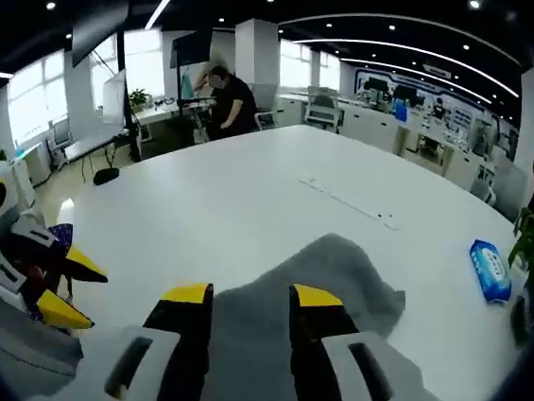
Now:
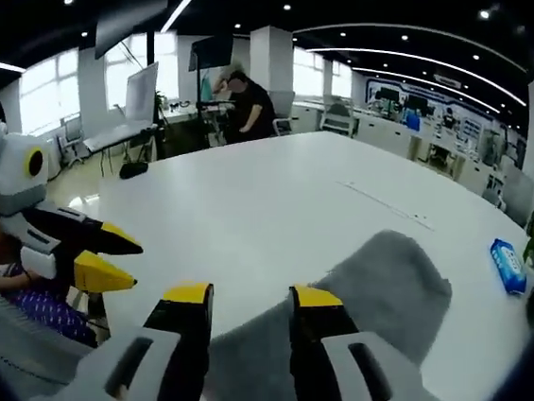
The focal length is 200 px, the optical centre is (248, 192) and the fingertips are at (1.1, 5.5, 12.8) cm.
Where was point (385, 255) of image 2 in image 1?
[325, 262]
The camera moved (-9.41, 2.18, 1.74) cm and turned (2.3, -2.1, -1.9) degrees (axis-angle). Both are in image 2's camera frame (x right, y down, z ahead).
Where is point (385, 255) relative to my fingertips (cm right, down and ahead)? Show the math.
Match in image 1: (325, 262)
Lens distortion: too large to triangulate
Depth by eye ≈ 26.1 cm
Right of the camera ≈ 22.5 cm
Down from the camera ≈ 10.4 cm
Offset = (right, down, depth) - fingertips = (22.5, 10.4, 26.1) - (1.1, 5.5, 12.8) = (21.4, 4.9, 13.3) cm
Between the fingers? no
